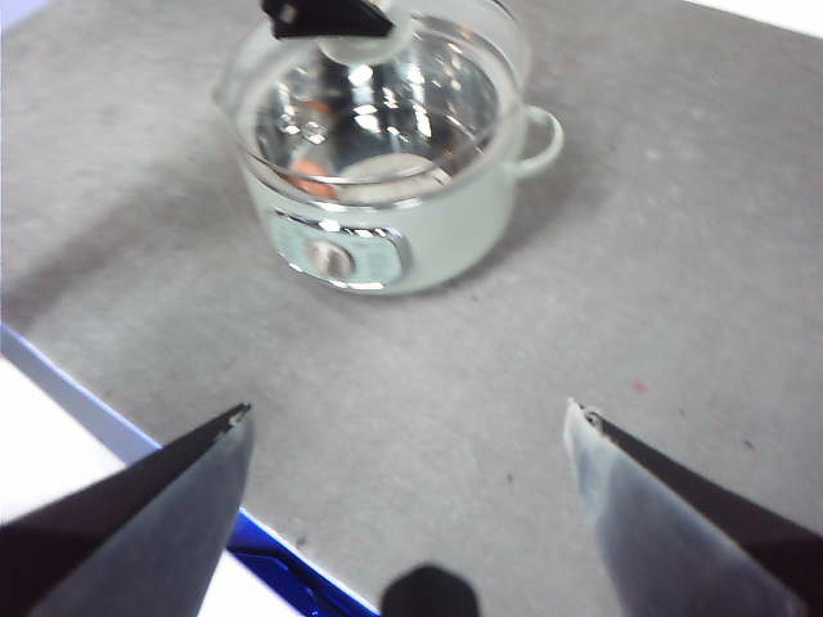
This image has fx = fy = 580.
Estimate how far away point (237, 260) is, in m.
0.561
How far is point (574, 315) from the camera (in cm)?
51.1
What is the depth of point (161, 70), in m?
0.711
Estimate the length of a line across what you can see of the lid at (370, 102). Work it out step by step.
Physical span ≈ 25.1 cm
Opposite edges: (219, 102), (518, 102)
Span in the image = 518 - 219 = 299 px
